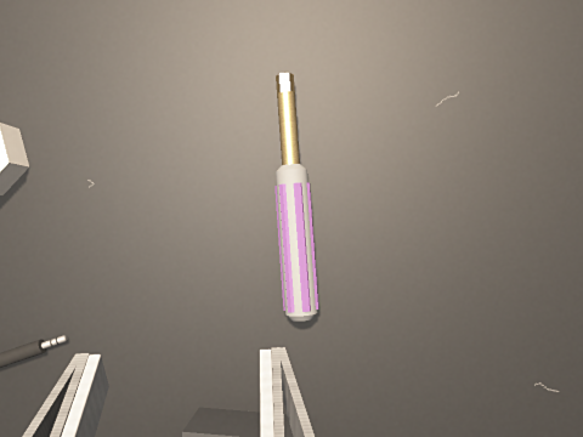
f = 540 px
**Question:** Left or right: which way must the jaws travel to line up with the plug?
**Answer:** Left.

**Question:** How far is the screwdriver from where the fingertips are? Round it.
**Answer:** Around 17 cm.

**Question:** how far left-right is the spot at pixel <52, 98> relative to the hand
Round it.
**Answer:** Left by 10 cm.

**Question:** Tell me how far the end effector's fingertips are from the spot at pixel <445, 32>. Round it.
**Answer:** Around 24 cm.

